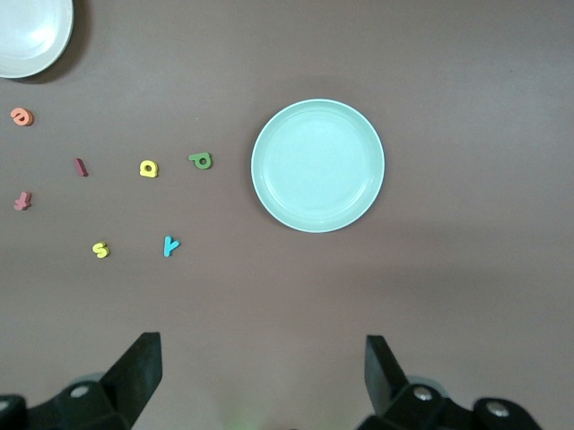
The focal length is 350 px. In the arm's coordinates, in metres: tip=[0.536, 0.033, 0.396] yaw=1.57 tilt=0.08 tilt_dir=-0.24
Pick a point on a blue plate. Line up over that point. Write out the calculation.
Blue plate: pixel (317, 160)
Spot straight below the gripper: (284, 206)
Offset right in the picture ~ 0.052 m
Offset up in the picture ~ 0.070 m
Picture right, in the arm's axes = (cos(yaw), sin(yaw)) = (cos(1.57), sin(1.57)) = (0.001, 1.000)
Picture up, in the arm's axes = (-sin(yaw), cos(yaw)) = (-1.000, 0.001)
Move = offset right * picture right + offset up * picture up = 0.052 * (0.001, 1.000) + 0.070 * (-1.000, 0.001) = (-0.070, 0.052) m
Target = tip + move = (0.536, 0.033) + (-0.070, 0.052) = (0.466, 0.085) m
Length of the move = sqrt((-0.070)**2 + 0.052**2) = 0.087 m
Already lined up (within 0.02 m)? 0.087 >= 0.02, so no
